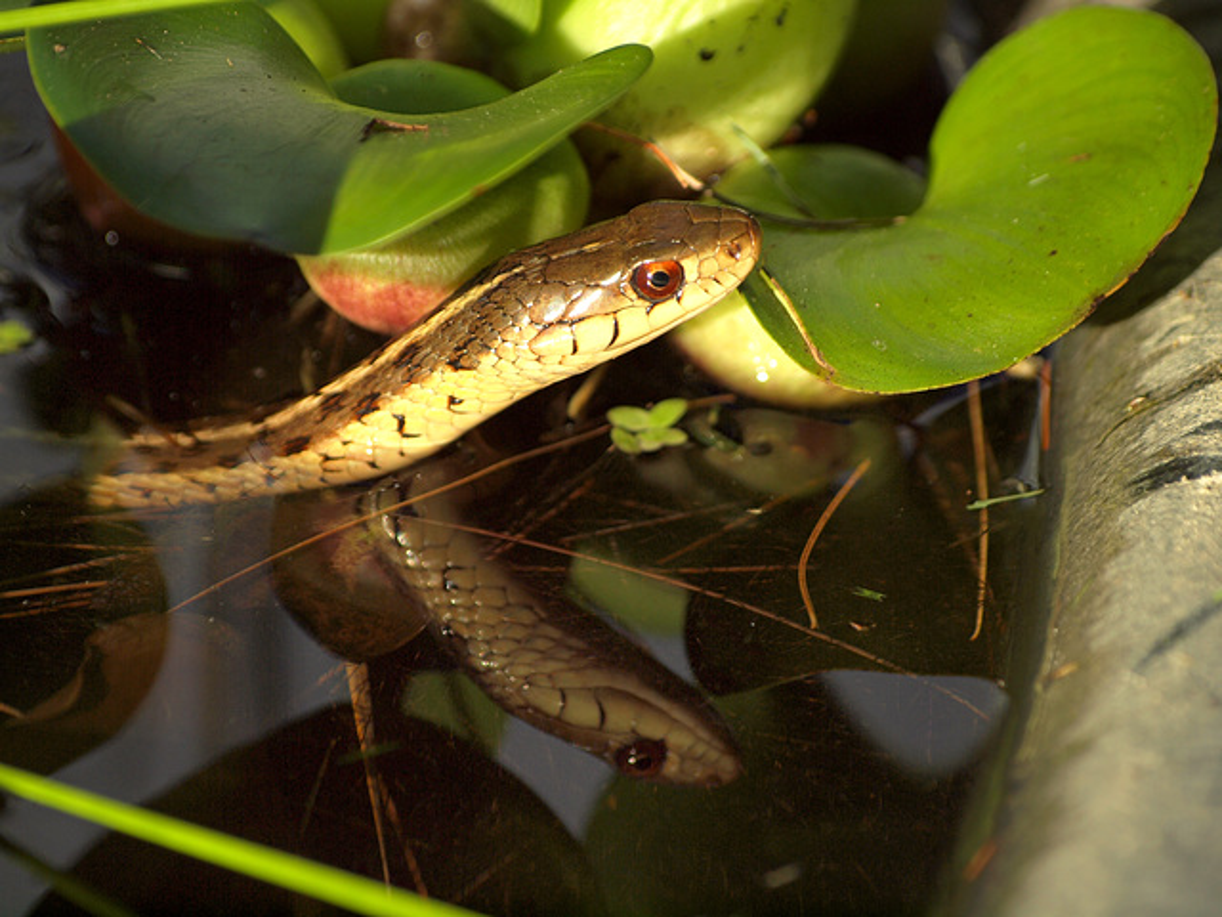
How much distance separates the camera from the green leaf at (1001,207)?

Looks like 5.1in.

